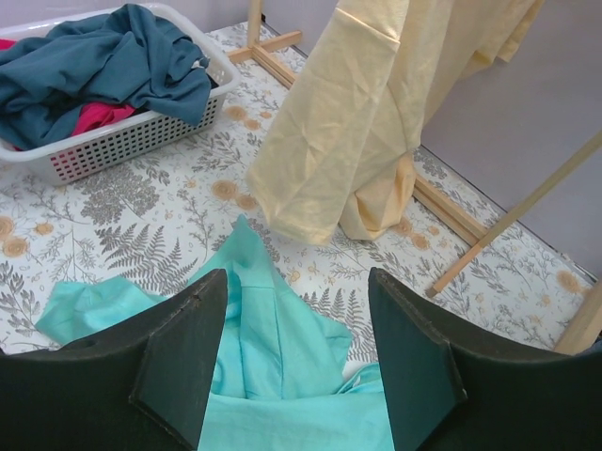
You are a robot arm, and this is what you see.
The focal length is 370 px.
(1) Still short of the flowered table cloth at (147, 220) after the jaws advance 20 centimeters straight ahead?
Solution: Yes
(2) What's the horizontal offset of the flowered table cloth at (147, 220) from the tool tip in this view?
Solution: 0.220 meters to the left
